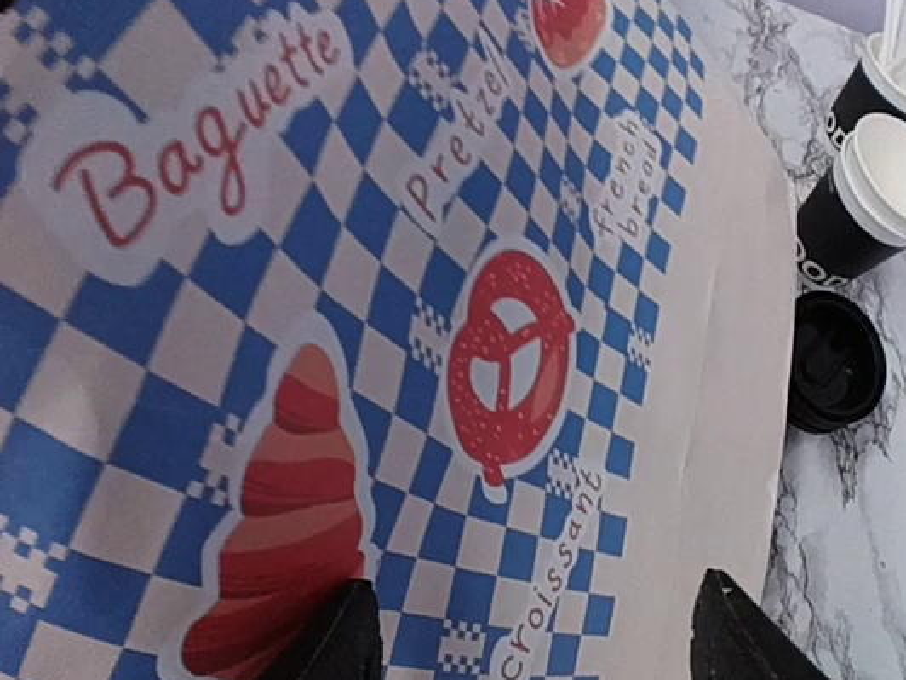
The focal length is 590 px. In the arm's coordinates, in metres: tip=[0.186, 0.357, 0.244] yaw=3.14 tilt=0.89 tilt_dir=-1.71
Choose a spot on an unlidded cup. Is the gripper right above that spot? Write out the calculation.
Unlidded cup: pixel (886, 190)
Where the gripper would land: (466, 579)
Error right in the picture ≈ 0.241 m
Error up in the picture ≈ 0.203 m
Picture right, in the arm's axes = (cos(yaw), sin(yaw)) = (cos(3.14), sin(3.14)) = (-1.000, 0.002)
Picture up, in the arm's axes = (-sin(yaw), cos(yaw)) = (-0.002, -1.000)
Move = error right · picture right + error up · picture up = 0.241 · (-1.000, 0.002) + 0.203 · (-0.002, -1.000) = (-0.241, -0.203) m
Target = tip + move = (0.186, 0.357) + (-0.241, -0.203) = (-0.055, 0.154) m
Distance to move = √((-0.241)² + (-0.203)²) = 0.315 m
Lined up (within 0.02 m)? 0.315 ≥ 0.02, so no
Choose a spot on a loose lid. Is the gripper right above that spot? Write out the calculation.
Loose lid: pixel (835, 360)
Where the gripper would land: (466, 579)
Error right in the picture ≈ 0.242 m
Error up in the picture ≈ 0.126 m
Picture right, in the arm's axes = (cos(yaw), sin(yaw)) = (cos(3.14), sin(3.14)) = (-1.000, 0.002)
Picture up, in the arm's axes = (-sin(yaw), cos(yaw)) = (-0.002, -1.000)
Move = error right · picture right + error up · picture up = 0.242 · (-1.000, 0.002) + 0.126 · (-0.002, -1.000) = (-0.242, -0.126) m
Target = tip + move = (0.186, 0.357) + (-0.242, -0.126) = (-0.056, 0.231) m
Distance to move = √((-0.242)² + (-0.126)²) = 0.273 m
Lined up (within 0.02 m)? 0.273 ≥ 0.02, so no
